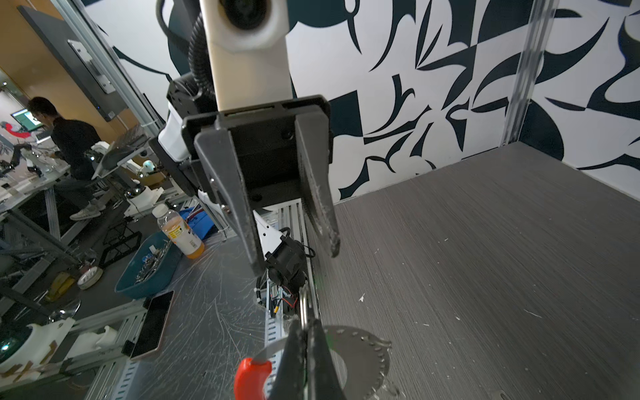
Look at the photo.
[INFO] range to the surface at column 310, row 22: 21 in.
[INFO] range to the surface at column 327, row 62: 23 in.
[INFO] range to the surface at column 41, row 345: 24 in.
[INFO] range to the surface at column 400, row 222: 24 in.
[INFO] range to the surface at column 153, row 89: 22 in.
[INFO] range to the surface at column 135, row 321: 25 in.
